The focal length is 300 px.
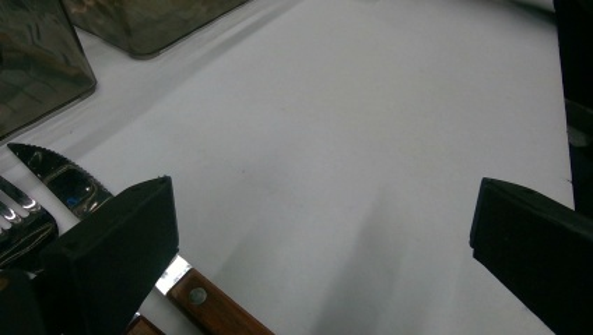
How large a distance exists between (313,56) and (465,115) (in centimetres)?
11.4

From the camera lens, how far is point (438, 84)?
0.225m

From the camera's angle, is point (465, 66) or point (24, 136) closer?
point (24, 136)

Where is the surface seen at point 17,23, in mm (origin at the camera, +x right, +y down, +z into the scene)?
(-113, -59, 122)

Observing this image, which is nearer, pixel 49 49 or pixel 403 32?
pixel 49 49

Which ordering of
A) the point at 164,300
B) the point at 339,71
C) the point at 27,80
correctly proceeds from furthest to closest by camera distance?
the point at 339,71 → the point at 27,80 → the point at 164,300

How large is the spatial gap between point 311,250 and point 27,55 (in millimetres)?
150

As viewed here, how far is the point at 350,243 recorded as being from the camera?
0.449 feet

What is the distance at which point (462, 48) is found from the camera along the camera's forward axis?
266 millimetres

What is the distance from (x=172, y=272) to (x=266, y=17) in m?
0.209

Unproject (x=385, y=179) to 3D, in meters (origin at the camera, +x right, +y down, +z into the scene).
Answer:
(0.047, 0.006, 0.162)

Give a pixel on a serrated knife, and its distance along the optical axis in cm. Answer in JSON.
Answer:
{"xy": [60, 176], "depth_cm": 13.2}

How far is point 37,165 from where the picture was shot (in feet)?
0.440

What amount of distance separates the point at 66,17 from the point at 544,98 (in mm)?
317

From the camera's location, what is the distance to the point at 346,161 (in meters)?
0.166

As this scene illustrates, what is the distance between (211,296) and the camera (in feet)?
0.354

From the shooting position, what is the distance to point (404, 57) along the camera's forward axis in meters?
0.241

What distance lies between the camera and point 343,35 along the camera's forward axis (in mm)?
246
